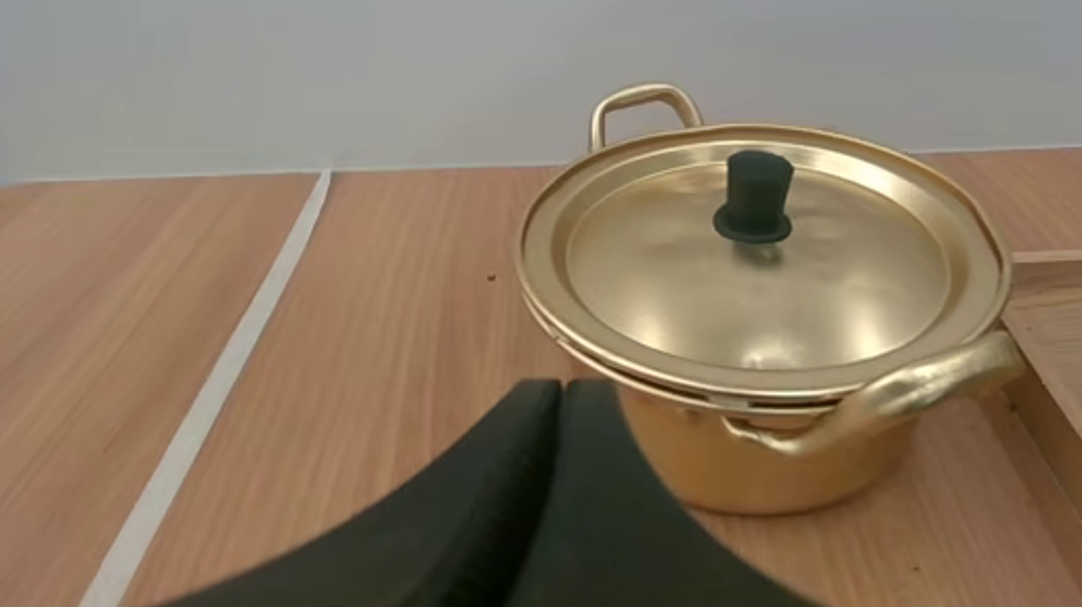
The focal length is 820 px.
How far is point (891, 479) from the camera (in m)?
0.289
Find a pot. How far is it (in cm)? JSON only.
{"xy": [786, 288], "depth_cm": 26.1}
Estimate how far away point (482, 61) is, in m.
0.463
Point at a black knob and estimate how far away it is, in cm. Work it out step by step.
Position in the image: (753, 215)
Endpoints: (752, 242), (755, 152)
Size in pixels = √((755 − 752)² + (242 − 152)²) = 90 px
True size ≈ 3.1 cm
Distance = focal length × true size ÷ size in pixels = 820 × 3.1 ÷ 90 = 28.2 cm
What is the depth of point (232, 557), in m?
0.263
